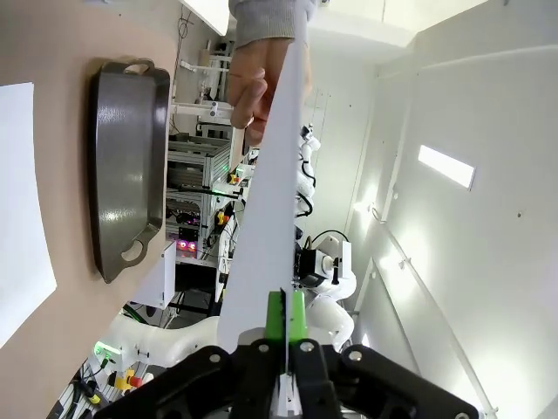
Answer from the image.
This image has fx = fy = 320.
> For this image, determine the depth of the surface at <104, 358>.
Estimated at 0.717 m.
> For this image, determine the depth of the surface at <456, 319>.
Estimated at 2.210 m.
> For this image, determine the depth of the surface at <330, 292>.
Estimated at 0.736 m.
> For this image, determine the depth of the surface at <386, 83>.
Estimated at 4.691 m.
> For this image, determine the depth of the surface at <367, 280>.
Estimated at 4.551 m.
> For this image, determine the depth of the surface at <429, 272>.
Estimated at 2.846 m.
